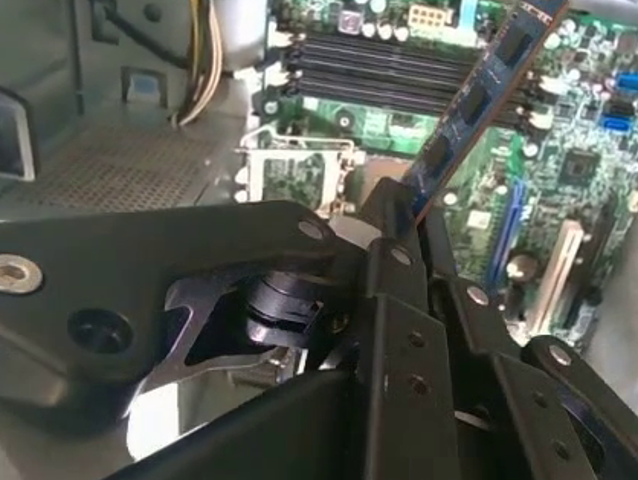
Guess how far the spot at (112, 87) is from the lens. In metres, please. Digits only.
0.370
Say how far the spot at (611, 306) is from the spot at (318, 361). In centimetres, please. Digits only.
34.5
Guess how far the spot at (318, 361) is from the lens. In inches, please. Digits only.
4.4
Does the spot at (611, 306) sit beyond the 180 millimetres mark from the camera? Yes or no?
Yes
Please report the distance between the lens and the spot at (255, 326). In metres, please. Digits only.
0.109
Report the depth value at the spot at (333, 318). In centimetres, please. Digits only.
11.4
